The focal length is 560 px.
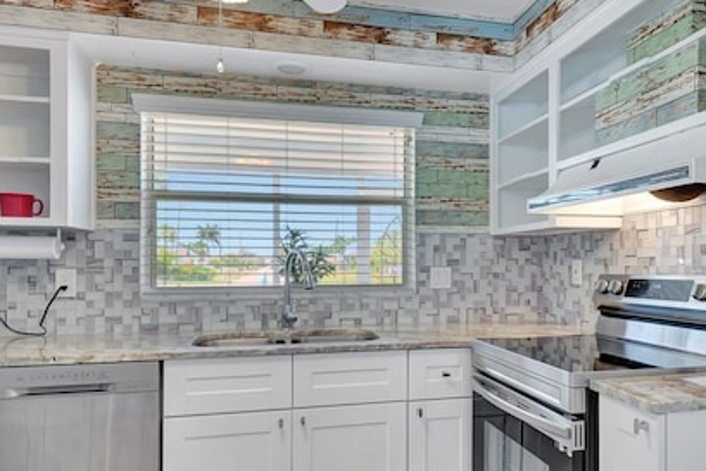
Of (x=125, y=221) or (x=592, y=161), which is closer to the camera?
(x=592, y=161)

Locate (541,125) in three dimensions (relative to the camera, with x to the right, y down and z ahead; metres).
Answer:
(0.91, -0.53, 2.64)

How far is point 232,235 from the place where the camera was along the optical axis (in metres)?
2.88

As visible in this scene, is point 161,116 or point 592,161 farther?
point 161,116

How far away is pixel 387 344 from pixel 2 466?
1.44 meters

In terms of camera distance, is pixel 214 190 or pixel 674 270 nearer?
pixel 674 270

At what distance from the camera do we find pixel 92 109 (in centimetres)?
279

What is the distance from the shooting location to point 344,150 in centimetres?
299

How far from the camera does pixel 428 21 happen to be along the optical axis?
8.85 feet

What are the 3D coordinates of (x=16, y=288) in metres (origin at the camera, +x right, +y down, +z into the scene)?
(-1.49, 0.25, 2.70)

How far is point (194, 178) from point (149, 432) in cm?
123

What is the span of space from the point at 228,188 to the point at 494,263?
146 cm

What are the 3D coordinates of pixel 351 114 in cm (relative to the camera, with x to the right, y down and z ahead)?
(0, -62, 295)

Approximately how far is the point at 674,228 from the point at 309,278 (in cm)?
164

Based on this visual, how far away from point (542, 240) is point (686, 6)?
65.2 inches

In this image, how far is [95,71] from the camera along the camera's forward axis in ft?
9.25

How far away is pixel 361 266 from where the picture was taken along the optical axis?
9.78 ft

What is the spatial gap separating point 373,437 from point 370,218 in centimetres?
117

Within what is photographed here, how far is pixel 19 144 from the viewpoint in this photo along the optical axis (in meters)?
2.71

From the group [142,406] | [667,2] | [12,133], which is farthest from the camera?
[12,133]

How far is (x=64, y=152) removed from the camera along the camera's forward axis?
2472mm

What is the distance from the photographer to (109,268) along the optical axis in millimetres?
2775

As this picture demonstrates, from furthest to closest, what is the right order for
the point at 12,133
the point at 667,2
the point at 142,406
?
the point at 12,133 → the point at 142,406 → the point at 667,2
